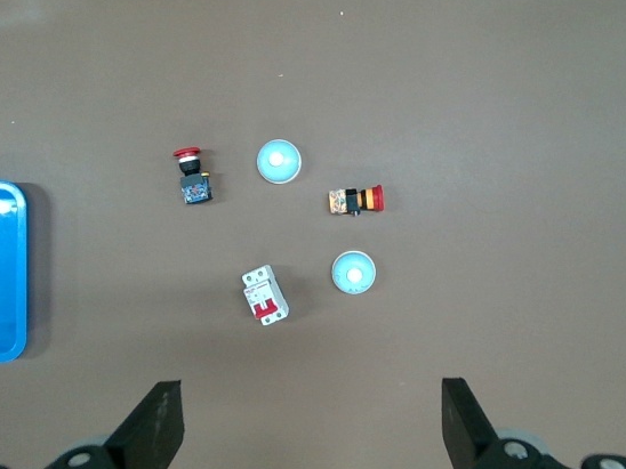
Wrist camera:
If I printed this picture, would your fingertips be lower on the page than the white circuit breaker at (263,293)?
Yes.

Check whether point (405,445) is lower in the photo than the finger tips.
Yes.

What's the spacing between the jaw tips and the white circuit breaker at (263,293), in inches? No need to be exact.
Approx. 17in.

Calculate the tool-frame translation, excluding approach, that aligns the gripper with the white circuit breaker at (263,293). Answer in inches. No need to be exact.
4in to the left / 3in down.

